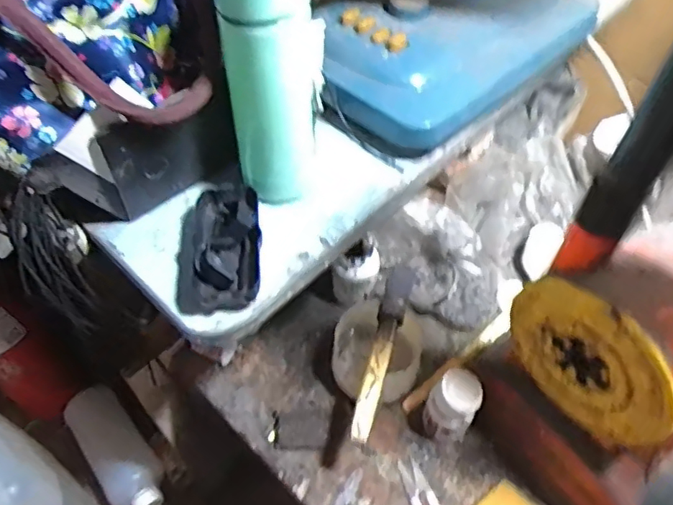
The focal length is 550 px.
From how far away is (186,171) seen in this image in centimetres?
45.9

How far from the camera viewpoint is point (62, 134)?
36.9cm

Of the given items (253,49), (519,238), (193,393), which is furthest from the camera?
(193,393)

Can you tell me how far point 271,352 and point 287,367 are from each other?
2.4cm

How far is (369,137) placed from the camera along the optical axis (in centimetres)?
51.2

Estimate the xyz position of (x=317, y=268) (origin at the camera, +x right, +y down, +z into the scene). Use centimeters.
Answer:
(-1.6, 1.3, 44.0)

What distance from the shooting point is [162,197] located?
0.470 meters

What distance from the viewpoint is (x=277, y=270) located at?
1.412 feet

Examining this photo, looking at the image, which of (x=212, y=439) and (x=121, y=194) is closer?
(x=121, y=194)

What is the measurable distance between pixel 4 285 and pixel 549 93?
0.740m

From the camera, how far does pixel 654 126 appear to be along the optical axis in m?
0.308

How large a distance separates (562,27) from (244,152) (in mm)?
333

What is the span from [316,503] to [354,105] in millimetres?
367

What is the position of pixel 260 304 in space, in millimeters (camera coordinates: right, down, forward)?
(-57, 39, 413)

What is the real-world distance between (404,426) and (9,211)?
0.409 meters

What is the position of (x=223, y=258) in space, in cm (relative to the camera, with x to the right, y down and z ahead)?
(-8.9, 0.5, 43.0)

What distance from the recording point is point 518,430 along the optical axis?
51.6 cm

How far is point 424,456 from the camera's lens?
538 millimetres

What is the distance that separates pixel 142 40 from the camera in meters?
0.390

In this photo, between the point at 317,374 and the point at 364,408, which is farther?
the point at 317,374

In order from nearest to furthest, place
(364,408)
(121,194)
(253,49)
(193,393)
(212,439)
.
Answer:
(253,49) → (121,194) → (364,408) → (193,393) → (212,439)

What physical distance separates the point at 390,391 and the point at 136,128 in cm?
34.4

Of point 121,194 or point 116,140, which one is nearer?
point 116,140
